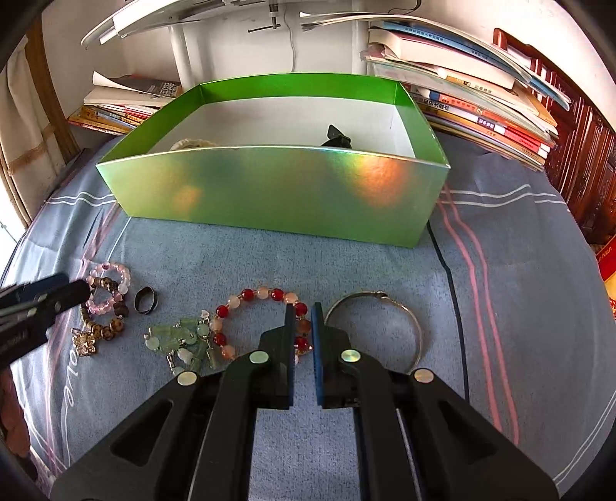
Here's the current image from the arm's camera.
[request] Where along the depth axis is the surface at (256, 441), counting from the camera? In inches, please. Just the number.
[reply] 3.7
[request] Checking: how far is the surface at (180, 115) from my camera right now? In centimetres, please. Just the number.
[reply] 24.2
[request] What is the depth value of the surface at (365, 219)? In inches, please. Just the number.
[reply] 5.8
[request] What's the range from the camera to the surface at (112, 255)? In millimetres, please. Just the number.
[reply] 174
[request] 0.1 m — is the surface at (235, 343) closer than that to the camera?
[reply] no
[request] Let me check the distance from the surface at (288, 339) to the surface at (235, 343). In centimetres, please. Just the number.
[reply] 5.7
